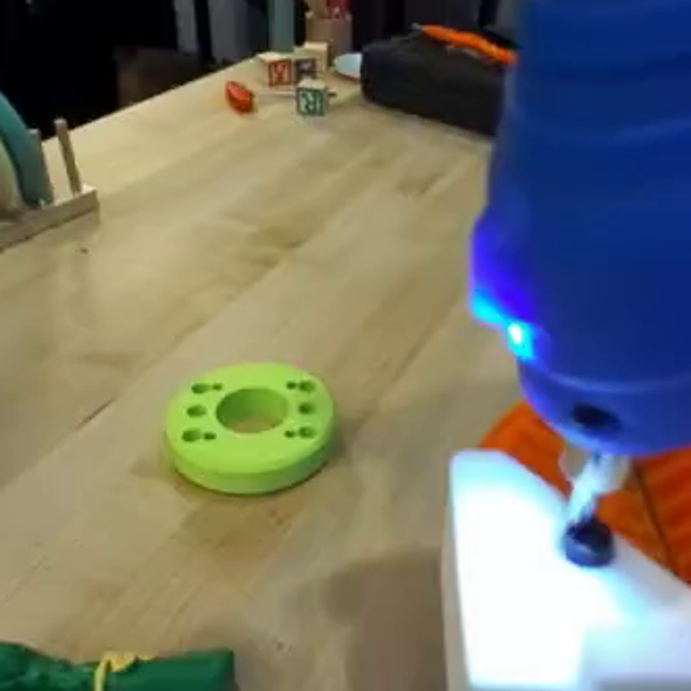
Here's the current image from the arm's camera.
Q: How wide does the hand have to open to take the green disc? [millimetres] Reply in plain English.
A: Around 83 millimetres, I'd say.
